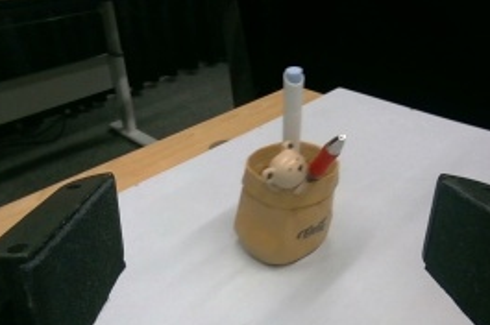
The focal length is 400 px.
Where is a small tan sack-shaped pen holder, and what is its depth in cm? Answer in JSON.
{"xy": [281, 218], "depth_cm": 30.7}
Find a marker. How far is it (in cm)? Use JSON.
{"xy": [293, 72], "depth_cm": 25.8}
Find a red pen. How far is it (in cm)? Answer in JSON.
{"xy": [331, 150], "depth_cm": 25.6}
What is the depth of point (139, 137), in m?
1.89
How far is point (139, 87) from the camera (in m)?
2.43
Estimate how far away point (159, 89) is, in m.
2.48
